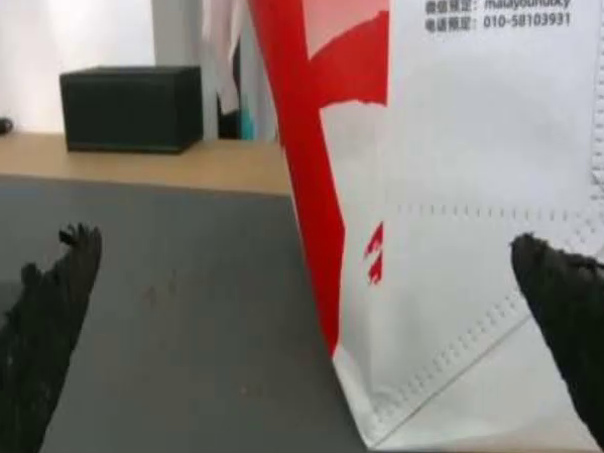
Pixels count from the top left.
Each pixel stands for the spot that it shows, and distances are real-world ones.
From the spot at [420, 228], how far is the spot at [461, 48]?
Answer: 0.064 m
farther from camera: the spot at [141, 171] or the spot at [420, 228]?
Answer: The spot at [141, 171]
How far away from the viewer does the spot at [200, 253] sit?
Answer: 0.503 m
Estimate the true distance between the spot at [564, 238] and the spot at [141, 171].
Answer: 0.613 m
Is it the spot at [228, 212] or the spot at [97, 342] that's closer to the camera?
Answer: The spot at [97, 342]
